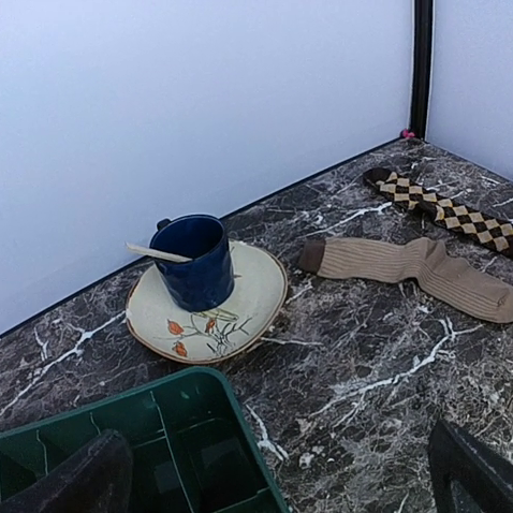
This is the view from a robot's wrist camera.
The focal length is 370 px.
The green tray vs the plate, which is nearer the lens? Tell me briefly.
Closer: the green tray
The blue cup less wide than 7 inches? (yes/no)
yes
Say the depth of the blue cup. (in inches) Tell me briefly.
Approximately 15.7 inches.
